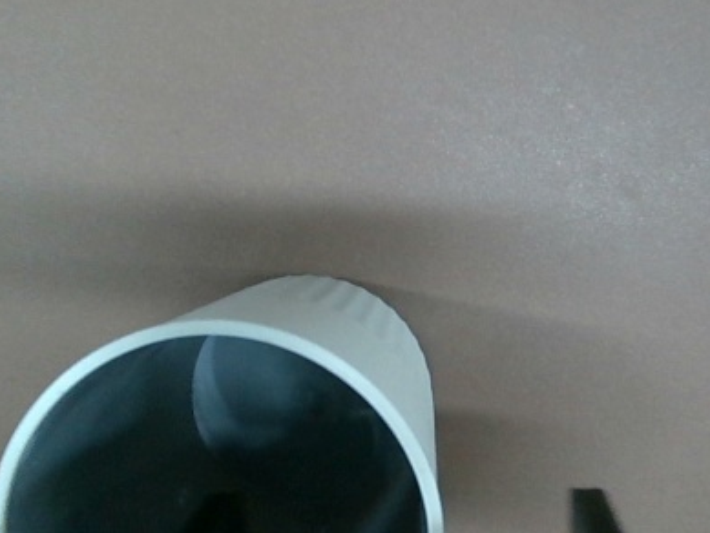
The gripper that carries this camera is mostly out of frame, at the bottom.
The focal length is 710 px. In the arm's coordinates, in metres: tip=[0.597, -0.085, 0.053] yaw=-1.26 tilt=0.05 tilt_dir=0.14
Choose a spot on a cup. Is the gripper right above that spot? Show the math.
Cup: at (285, 393)
Spot straight below the gripper: (407, 515)
Error right in the image ≈ -0.039 m
Error up in the image ≈ 0.015 m
Image right, in the arm's axes = (cos(yaw), sin(yaw)) = (cos(-1.26), sin(-1.26)) = (0.306, -0.952)
Image up, in the arm's axes = (-sin(yaw), cos(yaw)) = (0.952, 0.306)
Move = error right × image right + error up × image up = -0.039 × (0.306, -0.952) + 0.015 × (0.952, 0.306) = (0.002, 0.042) m
New position = tip + move = (0.597, -0.085) + (0.002, 0.042) = (0.599, -0.043) m
Distance to move = √(0.002² + 0.042²) = 0.042 m
Lined up (within 0.02 m)? 0.042 ≥ 0.02, so no
